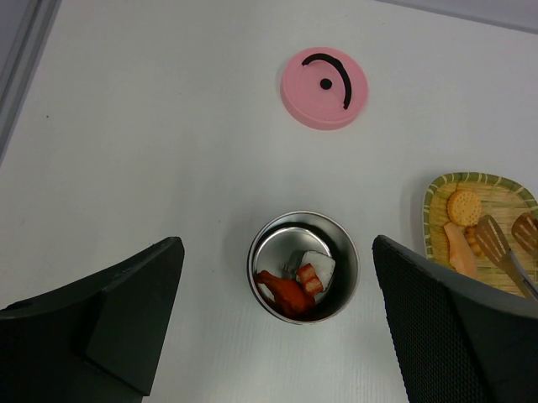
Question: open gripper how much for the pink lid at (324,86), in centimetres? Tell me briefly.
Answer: In reality, the pink lid at (324,86) is 11.9 cm wide.

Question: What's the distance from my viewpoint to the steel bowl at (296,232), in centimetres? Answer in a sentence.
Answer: In camera coordinates, the steel bowl at (296,232) has a depth of 40.2 cm.

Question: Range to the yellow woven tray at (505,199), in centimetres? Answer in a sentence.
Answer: The depth of the yellow woven tray at (505,199) is 43.8 cm.

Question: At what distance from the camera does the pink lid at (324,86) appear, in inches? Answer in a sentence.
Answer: In this image, the depth of the pink lid at (324,86) is roughly 17.8 in.

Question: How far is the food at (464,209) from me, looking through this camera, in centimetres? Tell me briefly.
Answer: The food at (464,209) is at a depth of 42.6 cm.

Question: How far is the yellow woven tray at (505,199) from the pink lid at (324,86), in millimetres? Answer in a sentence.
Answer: As the crow flies, the yellow woven tray at (505,199) to the pink lid at (324,86) is 290 mm.

